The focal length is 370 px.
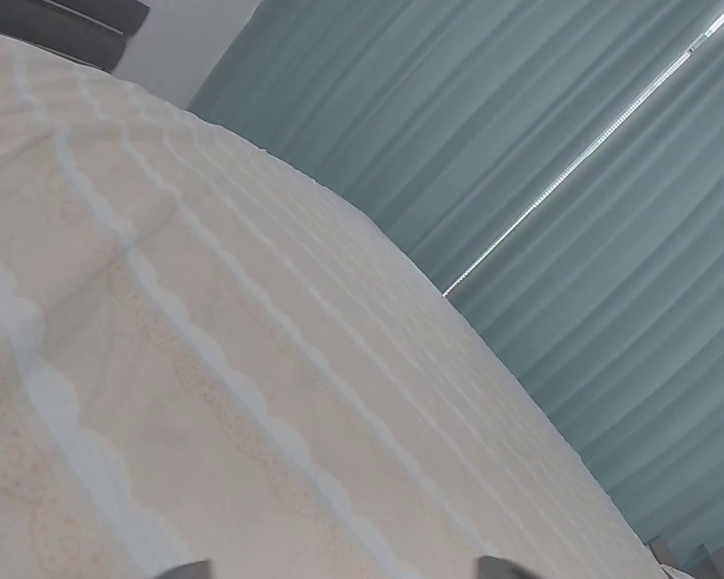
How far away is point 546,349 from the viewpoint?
1.280 metres

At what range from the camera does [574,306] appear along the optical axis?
1.251m

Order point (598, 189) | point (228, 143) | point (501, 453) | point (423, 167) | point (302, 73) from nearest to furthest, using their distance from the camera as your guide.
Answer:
point (501, 453)
point (228, 143)
point (598, 189)
point (423, 167)
point (302, 73)

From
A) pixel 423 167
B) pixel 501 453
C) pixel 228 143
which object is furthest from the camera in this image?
pixel 423 167

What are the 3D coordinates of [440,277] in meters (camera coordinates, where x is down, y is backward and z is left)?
(-0.052, -1.433, -0.295)

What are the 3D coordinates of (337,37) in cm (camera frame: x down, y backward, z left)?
(-114.1, -158.5, 9.3)

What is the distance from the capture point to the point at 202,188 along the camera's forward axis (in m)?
0.321

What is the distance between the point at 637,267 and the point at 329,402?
1.392 metres

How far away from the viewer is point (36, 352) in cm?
9.5

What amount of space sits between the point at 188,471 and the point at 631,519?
1751 millimetres

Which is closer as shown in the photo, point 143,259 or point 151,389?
point 151,389

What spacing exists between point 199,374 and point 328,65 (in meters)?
1.796

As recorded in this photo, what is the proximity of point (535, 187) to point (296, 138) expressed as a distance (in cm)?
102.0

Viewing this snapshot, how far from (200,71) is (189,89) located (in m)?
0.112

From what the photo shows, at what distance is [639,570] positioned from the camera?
491mm

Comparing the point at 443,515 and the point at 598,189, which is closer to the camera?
the point at 443,515

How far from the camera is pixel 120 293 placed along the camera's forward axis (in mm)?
147

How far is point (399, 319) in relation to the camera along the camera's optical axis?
458 mm

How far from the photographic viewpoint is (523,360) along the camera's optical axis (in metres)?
1.311

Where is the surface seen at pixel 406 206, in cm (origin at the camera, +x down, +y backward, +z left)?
(-32.7, -149.0, -17.2)

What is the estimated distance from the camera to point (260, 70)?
67.90 inches

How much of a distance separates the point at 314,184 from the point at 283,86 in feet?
3.784

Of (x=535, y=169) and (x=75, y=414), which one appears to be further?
(x=535, y=169)
